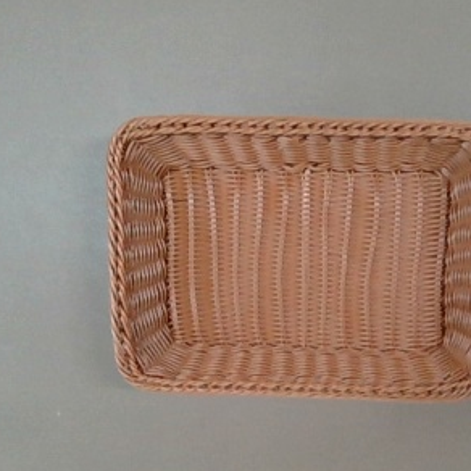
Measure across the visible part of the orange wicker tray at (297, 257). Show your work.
True size ≈ 24.3 cm
Edges: (298, 394), (306, 118)
Size in the image = sqrt((306 - 298)^2 + (394 - 118)^2) = 276 px
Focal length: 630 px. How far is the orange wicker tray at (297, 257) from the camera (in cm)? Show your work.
Depth = focal length * true size / size in the image = 630 * 24.3 / 276 = 55.5 cm
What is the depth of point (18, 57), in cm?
59.2
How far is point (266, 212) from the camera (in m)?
0.603
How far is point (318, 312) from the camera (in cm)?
61.5
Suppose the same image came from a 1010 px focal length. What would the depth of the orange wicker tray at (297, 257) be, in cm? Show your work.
Depth = focal length * true size / size in the image = 1010 * 24.3 / 276 = 88.9 cm
